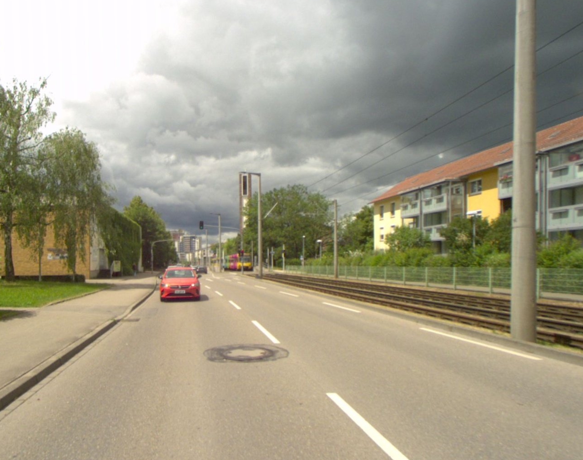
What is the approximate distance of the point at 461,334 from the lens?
8.82 metres

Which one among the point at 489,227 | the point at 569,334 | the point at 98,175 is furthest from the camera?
the point at 489,227

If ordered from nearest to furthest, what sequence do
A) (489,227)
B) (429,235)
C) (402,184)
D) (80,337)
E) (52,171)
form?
1. (80,337)
2. (52,171)
3. (489,227)
4. (429,235)
5. (402,184)

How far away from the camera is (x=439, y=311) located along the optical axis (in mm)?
15241

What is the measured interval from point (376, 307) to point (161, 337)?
7964 mm

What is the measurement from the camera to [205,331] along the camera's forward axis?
973 centimetres

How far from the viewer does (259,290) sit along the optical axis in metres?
22.7

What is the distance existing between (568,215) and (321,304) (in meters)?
21.1

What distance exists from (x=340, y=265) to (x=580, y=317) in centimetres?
2565

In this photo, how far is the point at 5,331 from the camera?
809 cm

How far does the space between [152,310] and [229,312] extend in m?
3.14

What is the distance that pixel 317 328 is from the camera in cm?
1014

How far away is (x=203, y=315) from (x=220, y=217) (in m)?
56.0

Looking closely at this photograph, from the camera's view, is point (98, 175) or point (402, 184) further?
point (402, 184)

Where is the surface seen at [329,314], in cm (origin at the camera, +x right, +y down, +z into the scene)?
(94, 252, 1274)

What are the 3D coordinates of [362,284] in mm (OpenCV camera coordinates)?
(4322, 3809, 30160)

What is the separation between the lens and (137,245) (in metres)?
64.3

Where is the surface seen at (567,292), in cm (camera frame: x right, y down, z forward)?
(1066, 272, 2004)

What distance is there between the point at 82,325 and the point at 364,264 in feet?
106

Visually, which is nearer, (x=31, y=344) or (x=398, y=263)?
(x=31, y=344)

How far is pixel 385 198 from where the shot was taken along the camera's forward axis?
177ft

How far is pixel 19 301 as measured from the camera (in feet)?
43.0

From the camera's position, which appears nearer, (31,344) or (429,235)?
(31,344)
